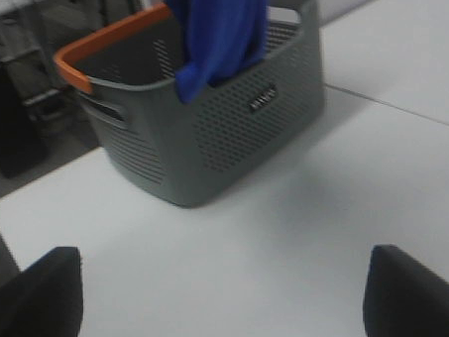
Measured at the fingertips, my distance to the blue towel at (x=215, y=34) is 41.5 centimeters.
